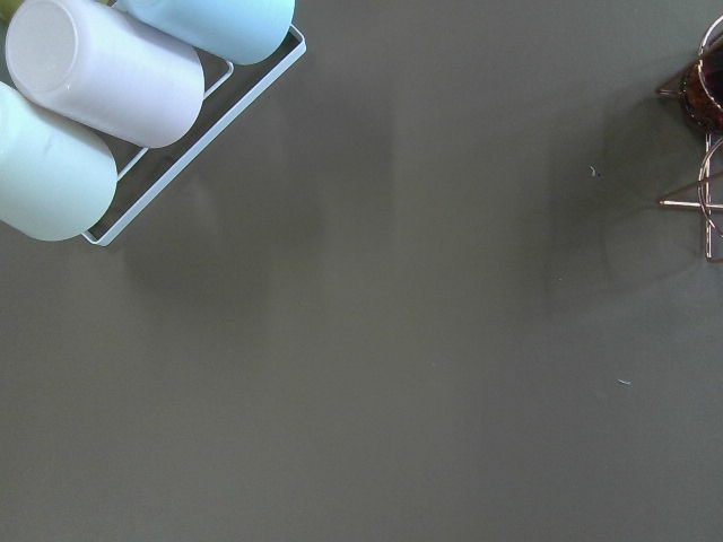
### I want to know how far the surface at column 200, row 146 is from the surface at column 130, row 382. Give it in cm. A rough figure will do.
19 centimeters

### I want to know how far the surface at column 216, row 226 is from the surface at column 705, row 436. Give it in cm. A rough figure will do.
41 centimeters

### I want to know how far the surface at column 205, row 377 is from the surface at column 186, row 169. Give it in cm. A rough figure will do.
16 centimeters

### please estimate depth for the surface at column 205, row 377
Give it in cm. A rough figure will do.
40 centimeters

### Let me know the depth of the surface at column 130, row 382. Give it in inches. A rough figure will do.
16 inches

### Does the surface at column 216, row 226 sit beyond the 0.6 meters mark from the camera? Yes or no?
no

